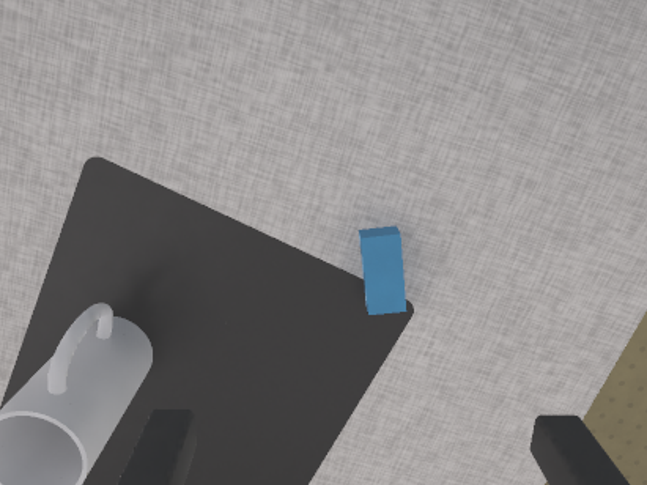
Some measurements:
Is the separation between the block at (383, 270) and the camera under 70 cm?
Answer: yes
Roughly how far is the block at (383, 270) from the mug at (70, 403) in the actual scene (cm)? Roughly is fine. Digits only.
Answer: 22
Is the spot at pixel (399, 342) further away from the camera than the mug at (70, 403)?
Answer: yes
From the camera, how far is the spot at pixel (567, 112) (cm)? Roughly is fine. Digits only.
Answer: 33
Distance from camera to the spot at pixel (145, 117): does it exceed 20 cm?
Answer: yes
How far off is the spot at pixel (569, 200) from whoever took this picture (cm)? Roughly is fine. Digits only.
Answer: 35
